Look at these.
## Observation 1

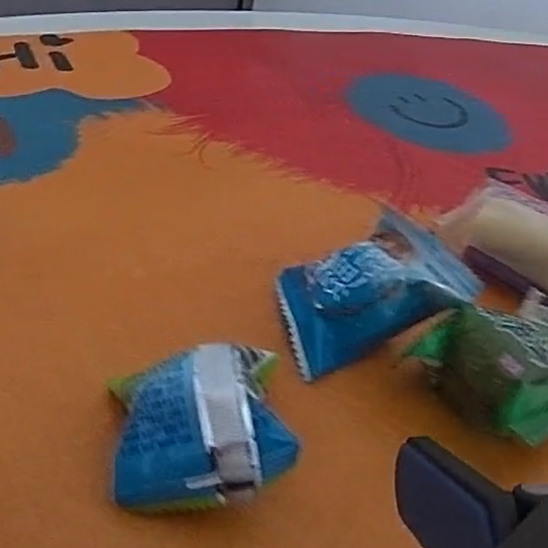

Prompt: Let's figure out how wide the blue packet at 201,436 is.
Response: around 4.1 cm

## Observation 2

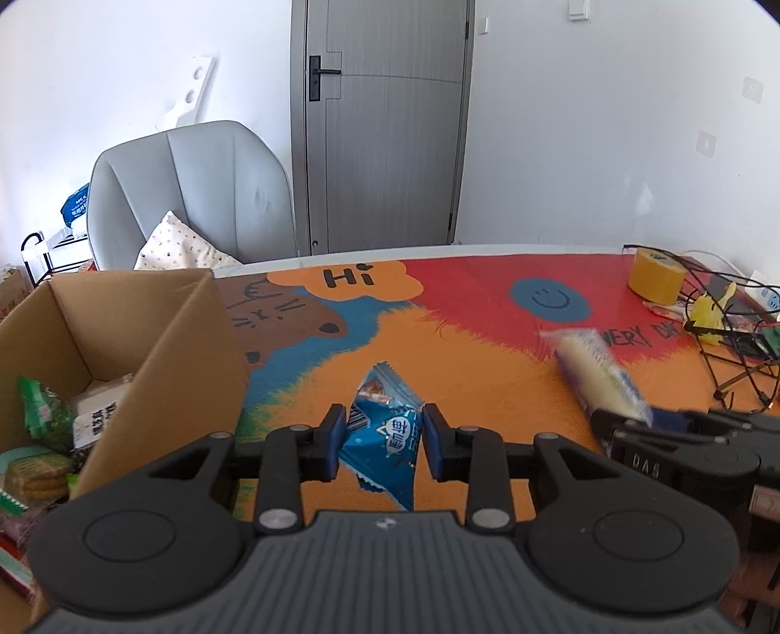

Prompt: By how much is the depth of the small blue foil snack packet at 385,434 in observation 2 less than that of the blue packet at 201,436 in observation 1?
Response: 5.3 cm

